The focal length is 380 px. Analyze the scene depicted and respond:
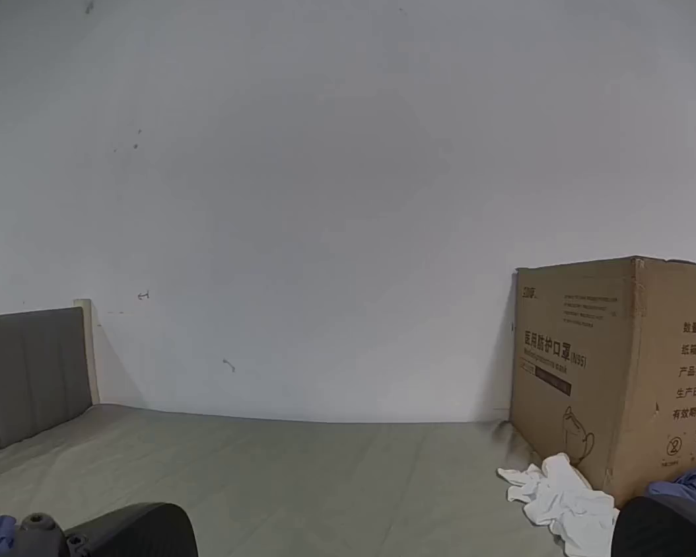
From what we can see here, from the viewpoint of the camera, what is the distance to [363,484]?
71.7 cm

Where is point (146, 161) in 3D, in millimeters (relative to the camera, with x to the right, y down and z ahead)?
(-739, -432, 1227)

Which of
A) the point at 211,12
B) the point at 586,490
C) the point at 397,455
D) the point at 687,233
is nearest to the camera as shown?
the point at 586,490

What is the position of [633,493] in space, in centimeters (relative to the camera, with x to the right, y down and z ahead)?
(51.8, 39.3, 47.4)

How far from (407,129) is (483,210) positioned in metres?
0.357

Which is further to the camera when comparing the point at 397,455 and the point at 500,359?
the point at 500,359

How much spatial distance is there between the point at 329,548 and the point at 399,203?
94.3cm

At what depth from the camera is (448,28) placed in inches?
44.89

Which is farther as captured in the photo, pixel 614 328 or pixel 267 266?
pixel 267 266

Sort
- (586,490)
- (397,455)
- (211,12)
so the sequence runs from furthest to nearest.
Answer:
(211,12), (397,455), (586,490)

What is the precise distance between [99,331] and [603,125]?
1.990m

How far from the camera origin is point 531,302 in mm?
965

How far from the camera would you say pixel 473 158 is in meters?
1.121

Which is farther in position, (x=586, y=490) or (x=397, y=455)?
(x=397, y=455)

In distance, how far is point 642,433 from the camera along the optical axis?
480mm

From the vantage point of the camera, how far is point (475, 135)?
112.2 centimetres

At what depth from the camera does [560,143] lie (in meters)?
1.090

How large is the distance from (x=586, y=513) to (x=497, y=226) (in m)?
0.866

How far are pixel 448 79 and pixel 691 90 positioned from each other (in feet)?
3.658

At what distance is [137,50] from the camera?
49.35 inches

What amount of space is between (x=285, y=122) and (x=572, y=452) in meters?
1.244

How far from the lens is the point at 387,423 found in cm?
111.8

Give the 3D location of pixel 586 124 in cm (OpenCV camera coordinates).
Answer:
(81.3, -57.3, 108.0)
